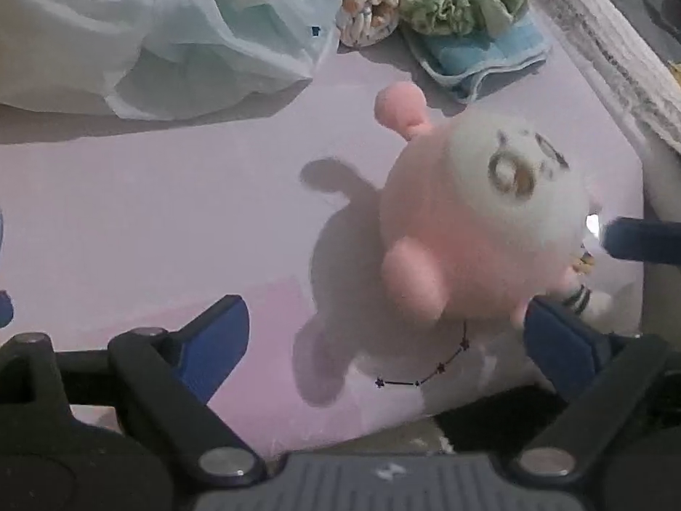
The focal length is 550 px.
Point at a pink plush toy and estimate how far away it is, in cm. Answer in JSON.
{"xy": [482, 208], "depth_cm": 16.9}
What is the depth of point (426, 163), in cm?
17.9
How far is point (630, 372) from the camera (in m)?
0.08
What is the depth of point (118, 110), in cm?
21.6
